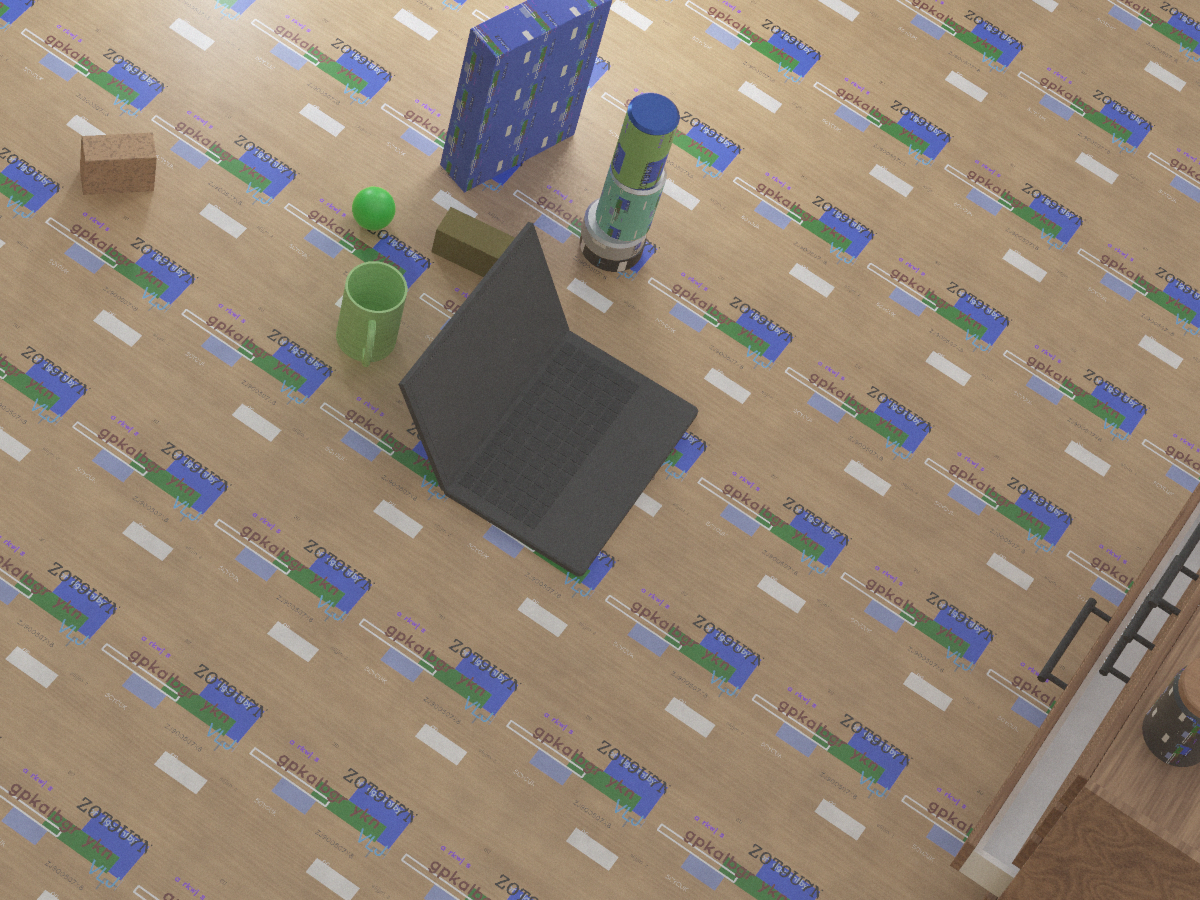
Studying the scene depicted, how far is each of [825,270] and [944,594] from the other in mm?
499

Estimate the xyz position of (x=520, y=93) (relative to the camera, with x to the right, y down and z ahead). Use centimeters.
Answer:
(-10.2, -45.8, 373.8)

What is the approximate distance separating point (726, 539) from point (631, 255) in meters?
0.412

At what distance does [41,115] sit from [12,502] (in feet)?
1.916

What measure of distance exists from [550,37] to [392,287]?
373mm

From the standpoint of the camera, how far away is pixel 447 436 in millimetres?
3579

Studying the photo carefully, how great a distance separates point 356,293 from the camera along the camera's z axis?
12.083ft

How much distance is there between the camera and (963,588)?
3679mm

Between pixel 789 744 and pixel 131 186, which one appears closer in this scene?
pixel 789 744

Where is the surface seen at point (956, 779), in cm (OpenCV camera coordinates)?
(43.3, 40.0, 353.6)

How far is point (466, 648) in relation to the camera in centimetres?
350.8

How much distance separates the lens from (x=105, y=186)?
374.0cm

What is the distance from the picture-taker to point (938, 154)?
4040 millimetres

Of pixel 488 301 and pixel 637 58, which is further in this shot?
pixel 637 58

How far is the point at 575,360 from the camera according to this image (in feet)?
12.263

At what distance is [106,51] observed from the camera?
3.873 m

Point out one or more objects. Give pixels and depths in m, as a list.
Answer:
- block [469, 242]: 3.754 m

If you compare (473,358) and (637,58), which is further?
(637,58)
